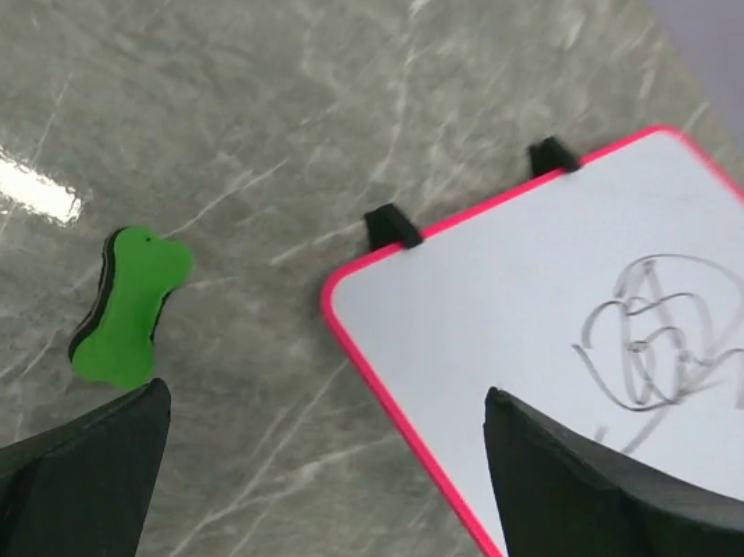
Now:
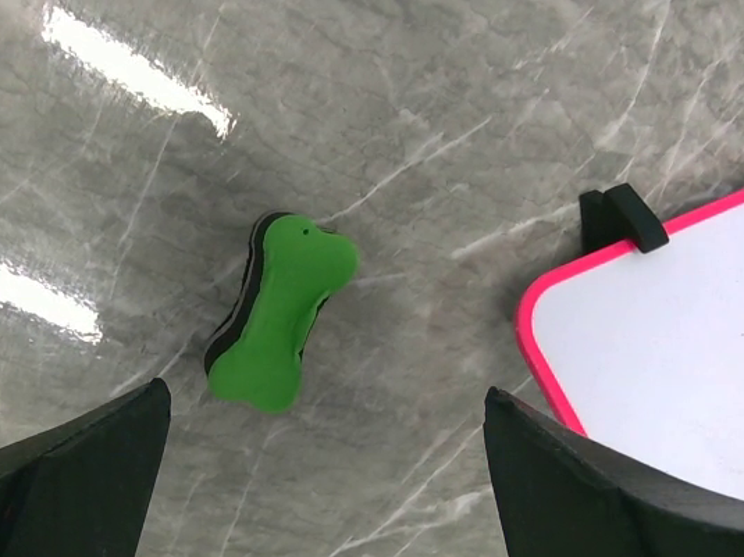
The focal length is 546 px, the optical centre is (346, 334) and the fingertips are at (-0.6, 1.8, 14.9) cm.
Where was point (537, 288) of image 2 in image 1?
[335, 279]
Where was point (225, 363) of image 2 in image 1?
[87, 347]
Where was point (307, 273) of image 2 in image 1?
[151, 272]
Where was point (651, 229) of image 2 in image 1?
[411, 233]
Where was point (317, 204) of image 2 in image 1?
[157, 223]
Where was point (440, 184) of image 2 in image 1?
[254, 207]
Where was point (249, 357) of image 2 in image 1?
[107, 341]
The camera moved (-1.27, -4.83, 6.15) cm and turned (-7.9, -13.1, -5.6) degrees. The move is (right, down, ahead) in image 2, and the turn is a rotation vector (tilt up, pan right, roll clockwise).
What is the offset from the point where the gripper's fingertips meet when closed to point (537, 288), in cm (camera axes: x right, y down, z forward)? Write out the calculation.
Match in image 1: (335, 279)
Lens distortion: small
With the camera's turn undone = (335, 279) rotated by (7.9, 13.1, 5.6) degrees = (472, 204)
Shift in y = 204 - 288 = -84 px
Pixels from centre = 204 - 334 = -130 px
Depth = (focal length × move down - pixels from centre × move ahead) / shift = (546 × (-4.83) - (-130) × 6.15) / (-84) = (-2637.18 - (-799.5)) / (-84) = -1837.68 / (-84) = 21.9 cm
Right of the camera = (x - centre x) × depth / focal length = (537 - 346) × 21.9 / 546 = 7.7 cm
Down from the camera = (y - centre y) × depth / focal length = (288 - 334) × 21.9 / 546 = -1.8 cm
From the fingertips = (right, down, depth) - fingertips = (7.7, -1.8, 21.9) - (-0.6, 1.8, 14.9) = (8.3, -3.6, 7.0) cm
Between the fingers? no
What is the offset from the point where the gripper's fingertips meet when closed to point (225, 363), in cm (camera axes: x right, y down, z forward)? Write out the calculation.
Match in image 1: (87, 347)
Lens distortion: small
With the camera's turn undone = (87, 347) rotated by (7.9, 13.1, 5.6) degrees = (229, 255)
Shift in y = 255 - 363 = -108 px
Pixels from centre = 255 - 334 = -79 px
Depth = (focal length × move down - pixels from centre × move ahead) / shift = (546 × (-4.83) - (-79) × 6.15) / (-108) = (-2637.18 - (-485.85)) / (-108) = -2151.33 / (-108) = 19.9 cm
Right of the camera = (x - centre x) × depth / focal length = (225 - 346) × 19.9 / 546 = -4.4 cm
Down from the camera = (y - centre y) × depth / focal length = (363 - 334) × 19.9 / 546 = 1.1 cm
From the fingertips = (right, down, depth) - fingertips = (-4.4, 1.1, 19.9) - (-0.6, 1.8, 14.9) = (-3.8, -0.7, 5.0) cm
Between the fingers? no
